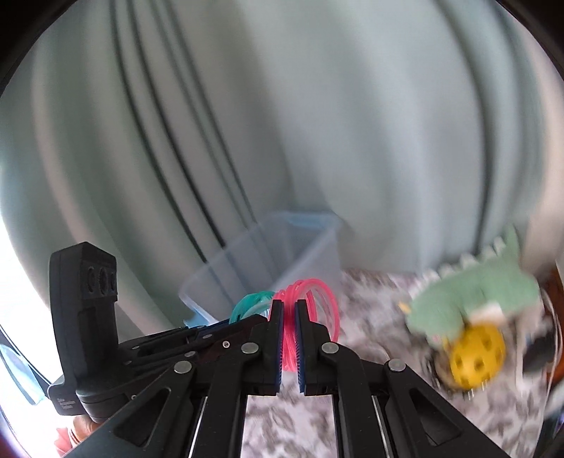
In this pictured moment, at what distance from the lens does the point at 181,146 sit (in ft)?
1.197

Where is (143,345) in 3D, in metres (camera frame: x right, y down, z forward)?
(-0.105, 0.076, 0.123)

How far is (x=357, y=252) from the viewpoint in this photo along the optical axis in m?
0.440

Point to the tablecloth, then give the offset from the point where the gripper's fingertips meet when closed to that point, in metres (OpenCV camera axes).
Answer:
(381, 317), offset (0.183, 0.103, 0.235)

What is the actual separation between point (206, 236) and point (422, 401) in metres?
0.467

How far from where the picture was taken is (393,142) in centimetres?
26.3

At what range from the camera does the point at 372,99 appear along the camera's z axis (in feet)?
0.772

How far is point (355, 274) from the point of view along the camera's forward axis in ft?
1.576

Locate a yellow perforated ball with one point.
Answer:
(476, 356)

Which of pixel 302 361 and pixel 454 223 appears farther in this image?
pixel 454 223

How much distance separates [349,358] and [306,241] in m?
0.446

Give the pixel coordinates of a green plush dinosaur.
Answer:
(472, 296)

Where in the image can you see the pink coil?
(310, 299)

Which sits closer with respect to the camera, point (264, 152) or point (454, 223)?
point (454, 223)

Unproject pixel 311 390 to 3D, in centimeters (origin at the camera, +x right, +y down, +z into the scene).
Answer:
(1.0, 5.2, 6.4)

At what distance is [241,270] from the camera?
0.484m

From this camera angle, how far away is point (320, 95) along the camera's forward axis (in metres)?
0.272

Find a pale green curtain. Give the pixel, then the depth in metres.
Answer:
(282,123), 0.349 metres

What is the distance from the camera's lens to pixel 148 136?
31.1 cm

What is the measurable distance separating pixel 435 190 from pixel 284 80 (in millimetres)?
299

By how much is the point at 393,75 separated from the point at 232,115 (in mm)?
318

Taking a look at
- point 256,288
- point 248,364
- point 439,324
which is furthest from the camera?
point 256,288
